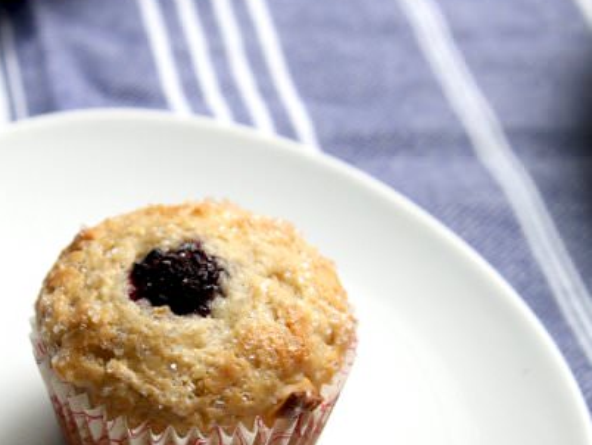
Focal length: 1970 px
Relative to the camera, the muffin @ (192, 354) sits at a depth of 16.8 in.
